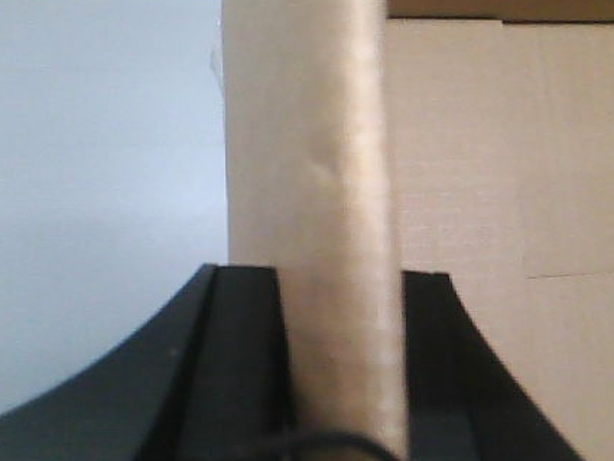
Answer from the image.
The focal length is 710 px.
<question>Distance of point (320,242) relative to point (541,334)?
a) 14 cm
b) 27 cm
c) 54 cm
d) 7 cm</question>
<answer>b</answer>
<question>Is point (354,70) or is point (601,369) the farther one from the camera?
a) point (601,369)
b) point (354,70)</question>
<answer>a</answer>
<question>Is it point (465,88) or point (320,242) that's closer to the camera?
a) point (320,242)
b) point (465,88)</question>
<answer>a</answer>
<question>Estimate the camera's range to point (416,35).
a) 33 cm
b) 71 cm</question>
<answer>a</answer>
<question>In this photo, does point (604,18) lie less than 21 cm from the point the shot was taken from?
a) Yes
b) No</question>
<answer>b</answer>
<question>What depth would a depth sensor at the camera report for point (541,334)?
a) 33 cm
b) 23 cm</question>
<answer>a</answer>
